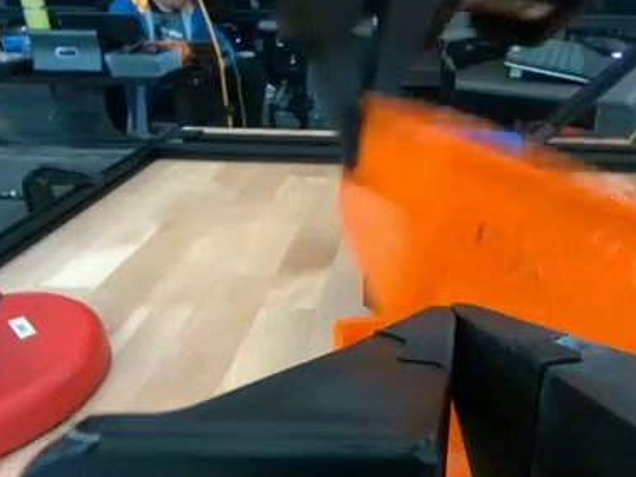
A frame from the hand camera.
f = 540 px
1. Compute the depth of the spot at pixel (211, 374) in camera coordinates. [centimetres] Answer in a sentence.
The distance from the camera to the spot at pixel (211, 374) is 38.8 cm.
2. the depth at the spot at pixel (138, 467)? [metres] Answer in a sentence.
The estimated depth of the spot at pixel (138, 467) from the camera is 0.041 m.
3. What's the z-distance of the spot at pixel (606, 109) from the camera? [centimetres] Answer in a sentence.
Measured from the camera, the spot at pixel (606, 109) is 89.3 cm away.
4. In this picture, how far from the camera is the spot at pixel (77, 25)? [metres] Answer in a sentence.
From the lens, the spot at pixel (77, 25) is about 2.259 m away.
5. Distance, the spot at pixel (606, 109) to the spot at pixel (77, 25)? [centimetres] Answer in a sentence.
Between the spot at pixel (606, 109) and the spot at pixel (77, 25), the distance is 206.7 cm.
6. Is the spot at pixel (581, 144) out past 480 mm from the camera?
Yes.
